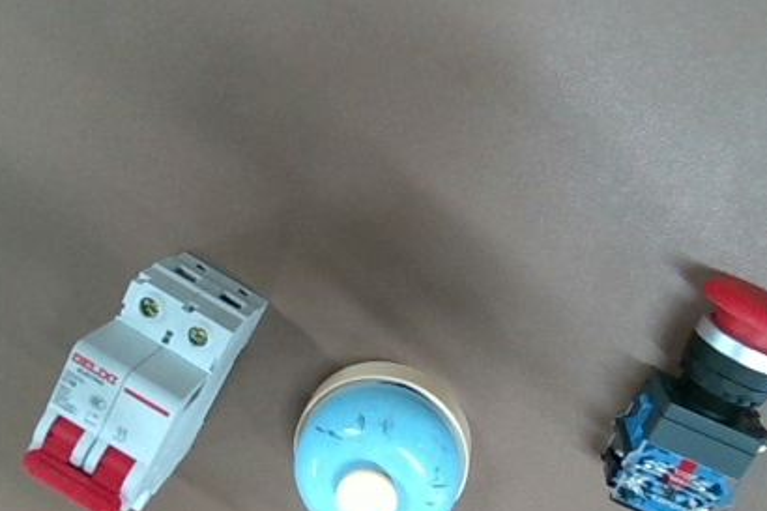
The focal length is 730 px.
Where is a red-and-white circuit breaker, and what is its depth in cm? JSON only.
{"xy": [143, 388], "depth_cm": 20.7}
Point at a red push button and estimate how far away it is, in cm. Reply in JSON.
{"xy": [711, 403], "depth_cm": 22.2}
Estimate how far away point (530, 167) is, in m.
0.236
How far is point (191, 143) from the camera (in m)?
0.251
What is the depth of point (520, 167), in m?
0.237
